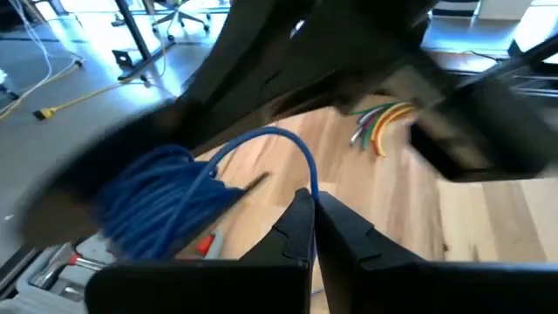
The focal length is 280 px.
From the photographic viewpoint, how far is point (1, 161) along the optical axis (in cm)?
188.8

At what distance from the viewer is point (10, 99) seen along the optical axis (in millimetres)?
2521

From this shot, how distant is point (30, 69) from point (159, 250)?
4.03 m

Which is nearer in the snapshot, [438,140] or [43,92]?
[438,140]

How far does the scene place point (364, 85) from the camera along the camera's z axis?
0.12m

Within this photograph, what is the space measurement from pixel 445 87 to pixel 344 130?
37.5 cm

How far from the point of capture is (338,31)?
9.9 centimetres

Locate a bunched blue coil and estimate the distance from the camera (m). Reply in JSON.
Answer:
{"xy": [153, 200], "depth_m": 0.096}

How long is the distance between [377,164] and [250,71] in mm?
349

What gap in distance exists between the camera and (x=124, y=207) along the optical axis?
0.314ft

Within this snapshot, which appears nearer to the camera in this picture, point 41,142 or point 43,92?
point 41,142

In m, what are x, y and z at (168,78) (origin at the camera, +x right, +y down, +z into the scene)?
(-1.039, -0.752, 2.588)

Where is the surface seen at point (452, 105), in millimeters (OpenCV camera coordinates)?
(69, -22, 112)

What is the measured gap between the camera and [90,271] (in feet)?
1.05

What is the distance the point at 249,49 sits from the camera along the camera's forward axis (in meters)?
0.11

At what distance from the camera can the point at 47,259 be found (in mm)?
334

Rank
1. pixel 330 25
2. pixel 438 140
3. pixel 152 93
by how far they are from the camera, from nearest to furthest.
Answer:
pixel 330 25 → pixel 438 140 → pixel 152 93

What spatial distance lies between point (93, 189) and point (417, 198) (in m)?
0.37

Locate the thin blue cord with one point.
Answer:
(303, 147)
